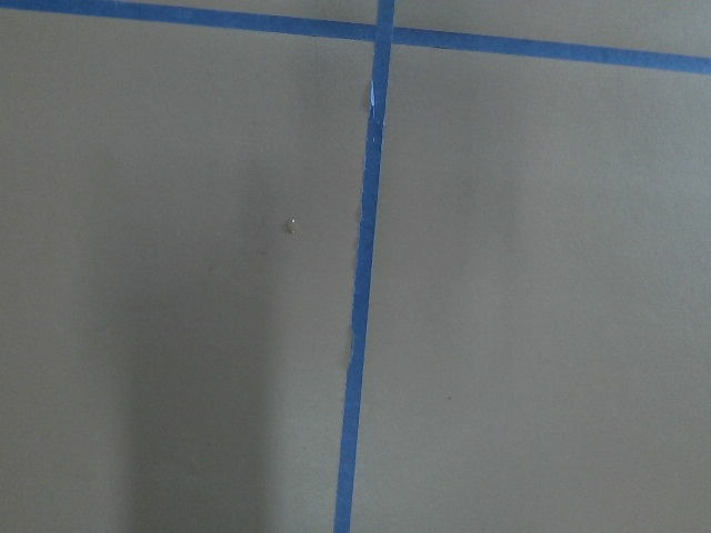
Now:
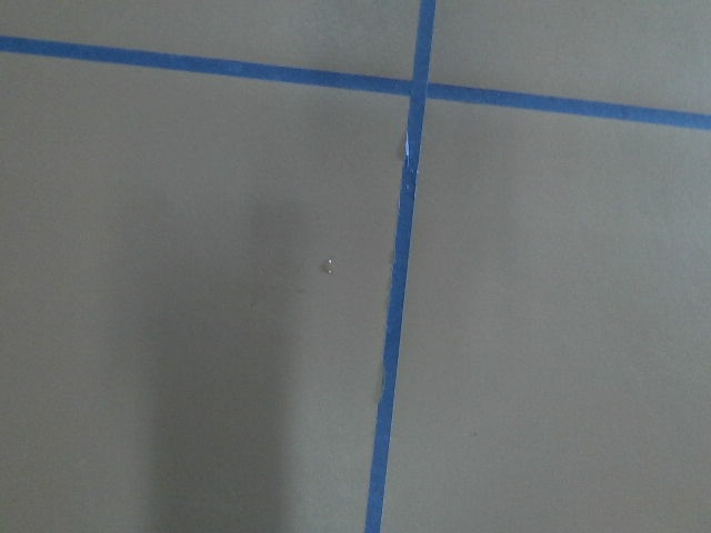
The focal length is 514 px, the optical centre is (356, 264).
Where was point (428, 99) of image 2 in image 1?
[394, 44]
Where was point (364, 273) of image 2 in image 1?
[330, 233]
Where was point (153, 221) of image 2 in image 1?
[104, 182]
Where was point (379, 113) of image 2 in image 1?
[341, 61]
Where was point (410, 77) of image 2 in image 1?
[374, 21]
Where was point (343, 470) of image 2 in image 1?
[312, 438]
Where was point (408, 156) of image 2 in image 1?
[373, 106]
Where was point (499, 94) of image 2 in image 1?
[470, 38]
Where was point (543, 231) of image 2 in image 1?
[519, 184]
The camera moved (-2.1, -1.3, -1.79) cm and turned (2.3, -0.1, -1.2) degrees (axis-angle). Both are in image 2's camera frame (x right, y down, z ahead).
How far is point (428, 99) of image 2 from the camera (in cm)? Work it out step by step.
Match in image 1: (394, 44)
Lens distortion: small
Without the rotation = (394, 44) rotated by (-2.3, 0.1, 1.2) degrees = (399, 69)
Parallax in y = 69 - 99 = -30 px
Pixels from centre = 69 - 264 = -195 px
Depth = (focal length · move down - pixels from centre · move ahead) / parallax = (514 · (-1.3) - (-195) · (-1.79)) / (-30) = (-668.2 - 349.05) / (-30) = -1017.25 / (-30) = 33.9 cm
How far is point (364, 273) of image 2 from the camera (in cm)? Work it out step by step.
Match in image 1: (330, 233)
Lens distortion: small
Without the rotation = (330, 233) rotated by (-2.3, 0.1, 1.2) degrees = (331, 253)
Parallax in x = 331 - 364 = -33 px
Pixels from centre = 331 - 356 = -25 px
Depth = (focal length · move right - pixels from centre · move ahead) / parallax = (514 · (-2.1) - (-25) · (-1.79)) / (-33) = (-1079.4 - 44.75) / (-33) = -1124.15 / (-33) = 34.1 cm
